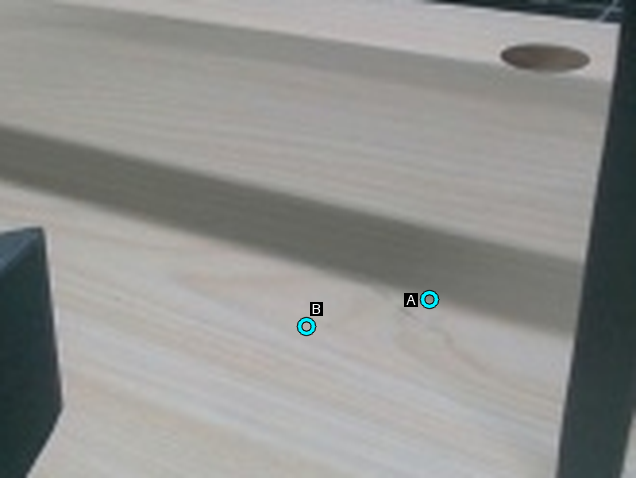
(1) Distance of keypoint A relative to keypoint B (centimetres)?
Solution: Best guess: 3.1 centimetres.
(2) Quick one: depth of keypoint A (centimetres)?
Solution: Roughly 20.1 centimetres.
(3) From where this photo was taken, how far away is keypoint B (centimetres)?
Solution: I'd say 19.4 centimetres.
